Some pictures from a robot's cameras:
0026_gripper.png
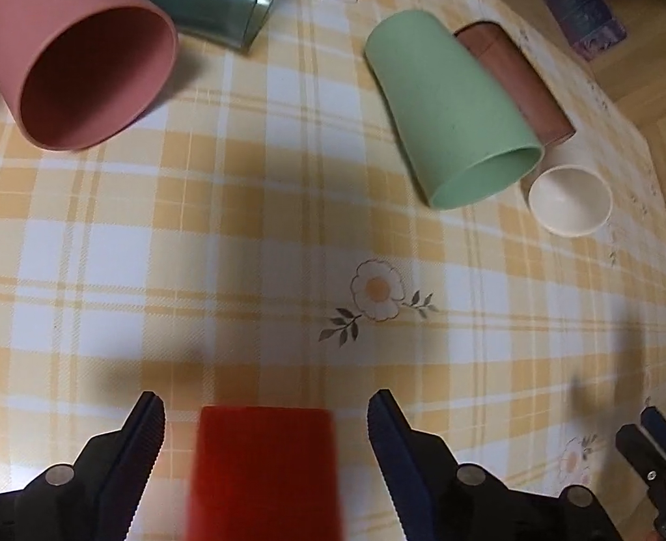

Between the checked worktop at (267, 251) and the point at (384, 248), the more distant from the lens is the point at (384, 248).
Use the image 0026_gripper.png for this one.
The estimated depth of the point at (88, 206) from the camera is 14.5cm.
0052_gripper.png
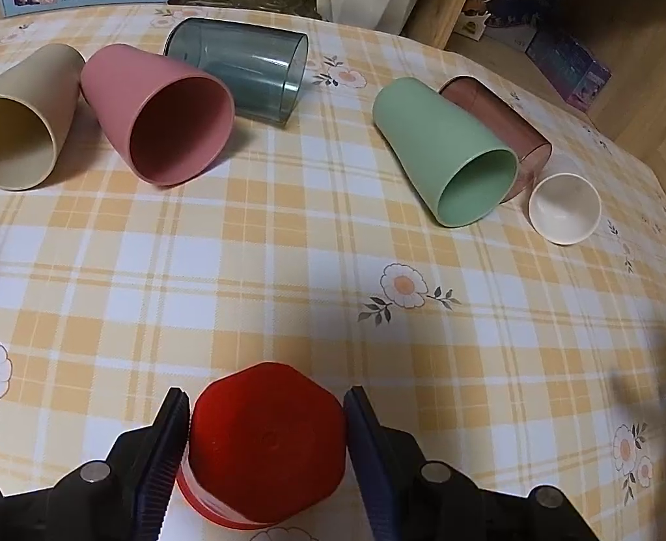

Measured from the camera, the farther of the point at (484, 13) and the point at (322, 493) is the point at (484, 13).
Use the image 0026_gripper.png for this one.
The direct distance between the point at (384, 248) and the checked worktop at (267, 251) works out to 6.3cm.
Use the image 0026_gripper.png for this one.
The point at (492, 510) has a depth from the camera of 6.5cm.
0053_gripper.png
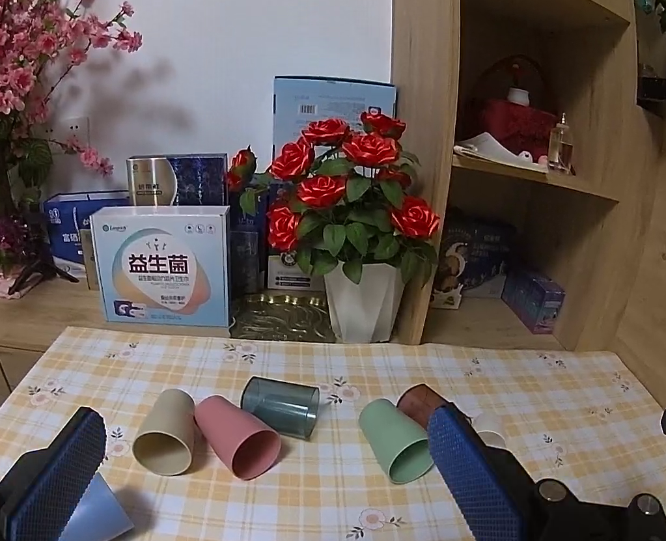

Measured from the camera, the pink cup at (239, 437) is 40.7cm away.
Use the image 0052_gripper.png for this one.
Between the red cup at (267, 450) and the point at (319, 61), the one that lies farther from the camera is the point at (319, 61).
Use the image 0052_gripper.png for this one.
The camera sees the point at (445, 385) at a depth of 21.2cm.
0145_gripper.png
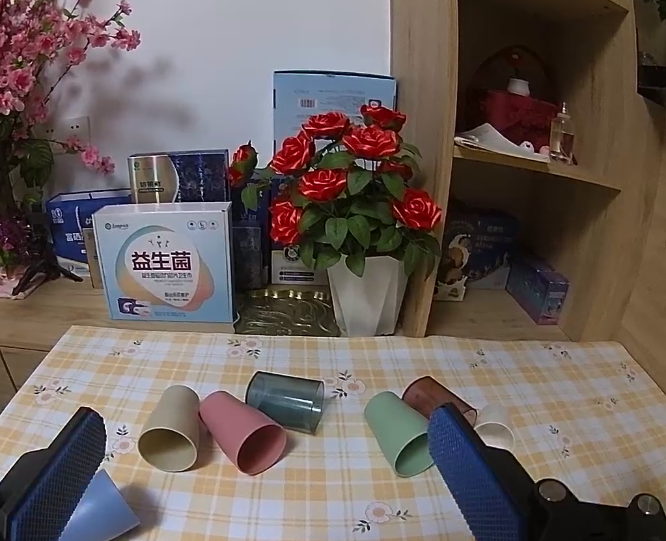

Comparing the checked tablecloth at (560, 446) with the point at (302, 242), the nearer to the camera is the checked tablecloth at (560, 446).
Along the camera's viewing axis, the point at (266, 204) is 88.3cm out.
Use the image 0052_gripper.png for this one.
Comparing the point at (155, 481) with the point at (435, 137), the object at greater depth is the point at (435, 137).
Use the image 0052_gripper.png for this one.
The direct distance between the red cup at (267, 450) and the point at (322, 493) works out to 2.0cm.
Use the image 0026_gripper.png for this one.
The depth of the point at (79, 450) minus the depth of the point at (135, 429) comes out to 4.4cm.
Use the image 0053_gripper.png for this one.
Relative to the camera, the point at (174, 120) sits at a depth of 89.7cm.
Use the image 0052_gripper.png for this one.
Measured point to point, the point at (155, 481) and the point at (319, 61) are 39.1cm apart.
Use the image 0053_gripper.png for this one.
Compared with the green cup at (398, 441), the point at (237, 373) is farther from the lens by 18.8cm.
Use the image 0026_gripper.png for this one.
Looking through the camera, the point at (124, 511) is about 6.3cm away.
